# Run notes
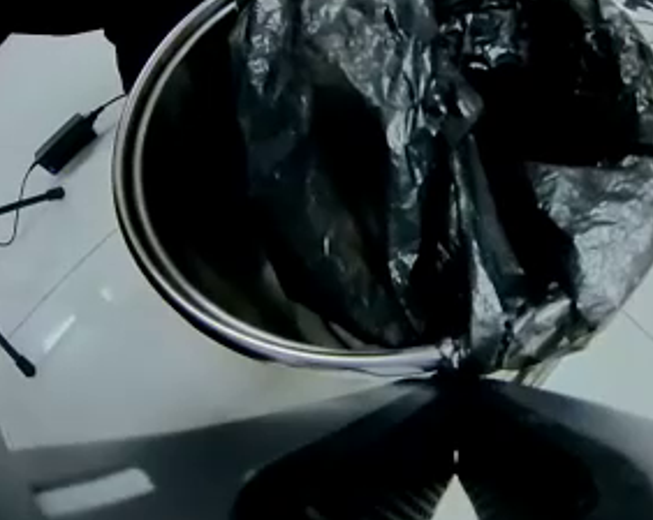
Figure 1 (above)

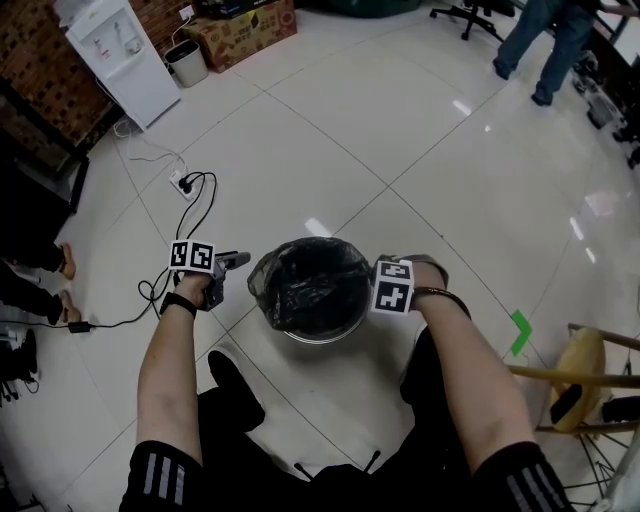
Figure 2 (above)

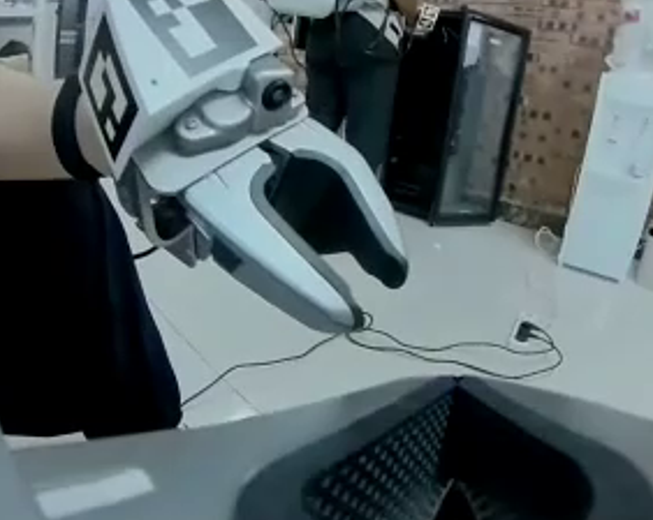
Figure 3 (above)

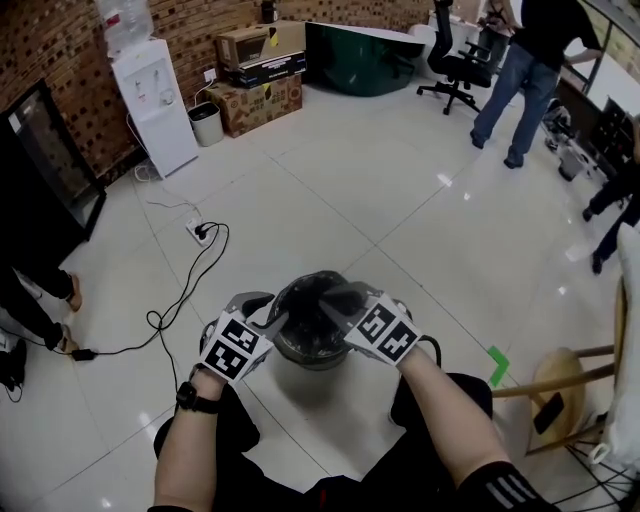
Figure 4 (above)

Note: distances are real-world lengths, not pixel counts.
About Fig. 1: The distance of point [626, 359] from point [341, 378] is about 0.327 meters.
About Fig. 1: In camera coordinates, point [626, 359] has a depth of 0.297 meters.
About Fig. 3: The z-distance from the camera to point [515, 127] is 1.570 meters.
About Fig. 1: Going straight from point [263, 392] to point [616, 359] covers 0.404 meters.
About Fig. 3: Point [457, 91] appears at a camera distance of 1.397 meters.
